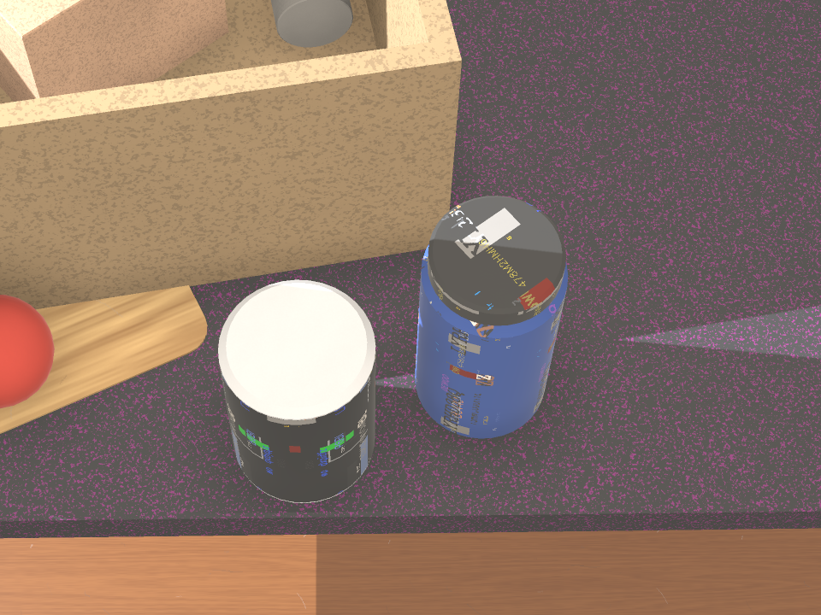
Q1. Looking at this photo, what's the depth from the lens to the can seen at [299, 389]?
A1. 0.749 metres

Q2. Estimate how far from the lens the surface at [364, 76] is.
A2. 0.764 metres

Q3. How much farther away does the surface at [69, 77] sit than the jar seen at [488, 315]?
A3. 0.163 metres

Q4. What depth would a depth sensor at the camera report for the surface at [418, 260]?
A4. 0.912 metres

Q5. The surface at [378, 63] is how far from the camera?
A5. 0.766 metres

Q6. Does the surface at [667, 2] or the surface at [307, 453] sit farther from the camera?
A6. the surface at [667, 2]

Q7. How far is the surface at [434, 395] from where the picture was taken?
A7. 0.834 metres

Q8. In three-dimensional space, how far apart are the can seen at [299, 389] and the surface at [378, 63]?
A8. 0.158 metres

